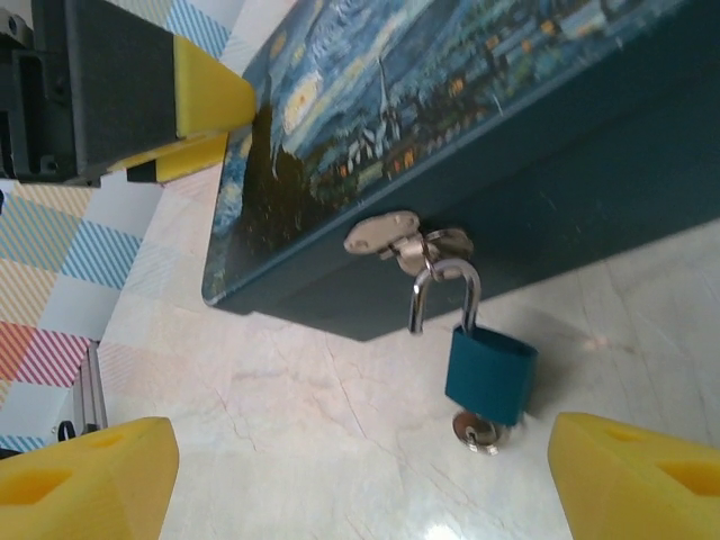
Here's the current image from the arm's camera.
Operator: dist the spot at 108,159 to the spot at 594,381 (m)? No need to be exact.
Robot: around 0.17 meters
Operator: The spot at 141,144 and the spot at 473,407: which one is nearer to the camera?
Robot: the spot at 473,407
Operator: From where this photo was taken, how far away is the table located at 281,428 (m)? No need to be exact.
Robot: around 0.23 meters
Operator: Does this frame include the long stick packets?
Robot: no
